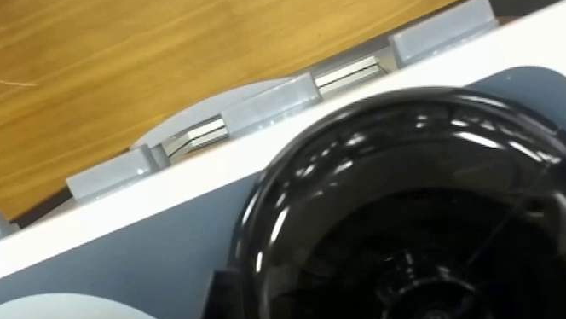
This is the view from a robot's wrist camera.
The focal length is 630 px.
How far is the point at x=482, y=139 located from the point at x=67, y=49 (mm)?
611 mm
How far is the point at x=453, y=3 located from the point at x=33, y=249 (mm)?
546 mm
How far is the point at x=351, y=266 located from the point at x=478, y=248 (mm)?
37 mm
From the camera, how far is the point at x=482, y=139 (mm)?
170 mm
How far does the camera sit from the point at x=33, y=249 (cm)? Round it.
20 cm
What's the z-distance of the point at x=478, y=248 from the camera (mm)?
176 mm
